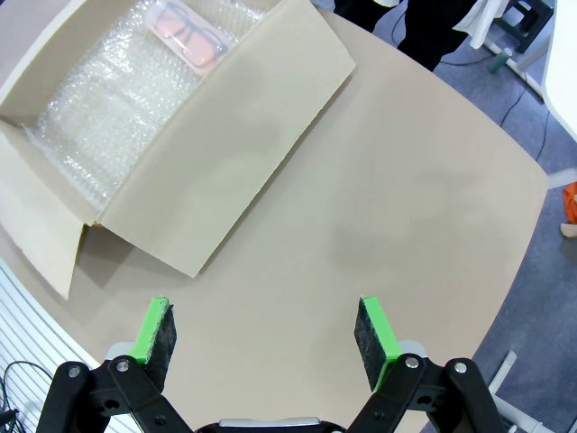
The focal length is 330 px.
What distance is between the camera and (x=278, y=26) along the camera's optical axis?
31.5 centimetres

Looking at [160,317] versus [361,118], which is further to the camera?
[361,118]

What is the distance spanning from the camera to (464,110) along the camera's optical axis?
403 millimetres

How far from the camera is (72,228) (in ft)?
0.901

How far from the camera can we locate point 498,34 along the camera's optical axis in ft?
4.445

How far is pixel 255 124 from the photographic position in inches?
13.43

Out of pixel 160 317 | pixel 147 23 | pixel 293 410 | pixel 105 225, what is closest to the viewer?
pixel 160 317

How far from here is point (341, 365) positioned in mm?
366

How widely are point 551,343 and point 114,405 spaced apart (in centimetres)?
186.1

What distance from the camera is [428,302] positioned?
376 mm

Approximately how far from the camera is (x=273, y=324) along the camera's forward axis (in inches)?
14.54

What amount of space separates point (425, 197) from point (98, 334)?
0.460 metres

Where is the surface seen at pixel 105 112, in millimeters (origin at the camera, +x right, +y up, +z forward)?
(-252, 152, 382)

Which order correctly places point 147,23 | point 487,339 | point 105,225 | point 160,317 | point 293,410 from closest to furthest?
point 160,317 → point 105,225 → point 293,410 → point 147,23 → point 487,339

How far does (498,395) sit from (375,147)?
1.479 metres

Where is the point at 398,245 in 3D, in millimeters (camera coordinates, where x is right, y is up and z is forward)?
(133, -28, 382)

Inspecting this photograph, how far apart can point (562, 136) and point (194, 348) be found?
204.0 centimetres

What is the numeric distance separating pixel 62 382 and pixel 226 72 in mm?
307

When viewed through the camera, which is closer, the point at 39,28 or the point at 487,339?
the point at 39,28

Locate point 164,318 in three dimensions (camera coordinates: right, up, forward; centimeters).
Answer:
(-4.7, -3.6, 11.4)

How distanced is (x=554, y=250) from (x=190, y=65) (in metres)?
1.736

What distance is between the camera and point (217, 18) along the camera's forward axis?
0.397m

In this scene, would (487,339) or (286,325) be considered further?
(487,339)
